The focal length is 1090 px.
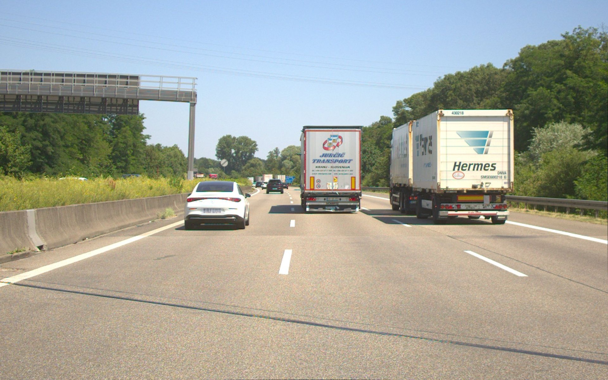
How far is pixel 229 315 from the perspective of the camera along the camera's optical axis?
1181cm

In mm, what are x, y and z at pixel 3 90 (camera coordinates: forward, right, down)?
(75119, -20653, -6592)

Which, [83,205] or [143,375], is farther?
[83,205]

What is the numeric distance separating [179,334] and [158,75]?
66337mm

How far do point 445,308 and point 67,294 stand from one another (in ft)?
15.9

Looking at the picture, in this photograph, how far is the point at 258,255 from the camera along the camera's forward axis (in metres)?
20.5

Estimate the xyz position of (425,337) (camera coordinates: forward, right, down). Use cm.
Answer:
(1030, 118, 142)

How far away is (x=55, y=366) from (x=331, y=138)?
38.6 m

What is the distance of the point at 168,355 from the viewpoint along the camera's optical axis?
30.2 ft

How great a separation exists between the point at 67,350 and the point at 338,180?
3754cm

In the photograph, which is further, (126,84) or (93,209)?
(126,84)

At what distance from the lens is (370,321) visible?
37.6 feet

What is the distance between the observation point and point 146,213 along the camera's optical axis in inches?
1476

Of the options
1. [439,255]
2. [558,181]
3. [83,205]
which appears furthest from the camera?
[558,181]

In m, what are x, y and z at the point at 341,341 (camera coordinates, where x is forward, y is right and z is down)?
(9.94, 0.36, 1.42)

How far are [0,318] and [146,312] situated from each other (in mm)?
1558

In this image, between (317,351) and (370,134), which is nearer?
(317,351)

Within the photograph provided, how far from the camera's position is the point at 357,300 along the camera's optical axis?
13.4 metres

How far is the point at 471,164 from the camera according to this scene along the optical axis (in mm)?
34868

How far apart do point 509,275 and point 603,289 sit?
2.10 m

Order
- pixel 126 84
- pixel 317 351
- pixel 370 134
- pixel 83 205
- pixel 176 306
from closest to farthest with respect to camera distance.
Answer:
pixel 317 351 < pixel 176 306 < pixel 83 205 < pixel 370 134 < pixel 126 84

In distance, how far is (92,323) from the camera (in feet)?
36.6

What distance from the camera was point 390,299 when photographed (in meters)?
13.5
